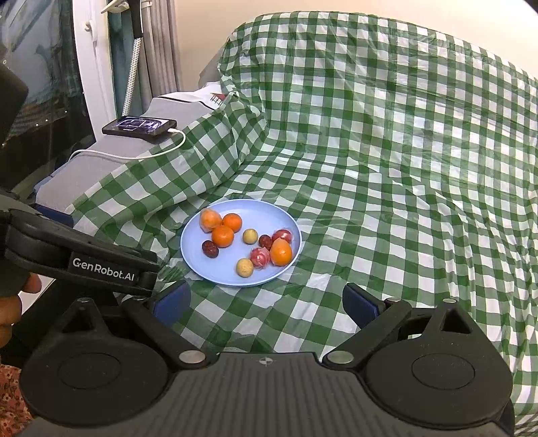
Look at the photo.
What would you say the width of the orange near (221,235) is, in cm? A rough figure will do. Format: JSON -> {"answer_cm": 4}
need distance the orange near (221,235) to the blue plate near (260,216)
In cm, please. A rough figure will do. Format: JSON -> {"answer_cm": 10}
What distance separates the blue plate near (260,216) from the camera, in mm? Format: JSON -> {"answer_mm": 475}
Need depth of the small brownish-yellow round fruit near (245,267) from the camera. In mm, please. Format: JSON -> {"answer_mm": 370}
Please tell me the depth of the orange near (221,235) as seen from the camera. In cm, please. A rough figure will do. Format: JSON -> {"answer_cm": 41}
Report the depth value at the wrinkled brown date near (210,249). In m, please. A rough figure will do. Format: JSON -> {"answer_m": 0.40}
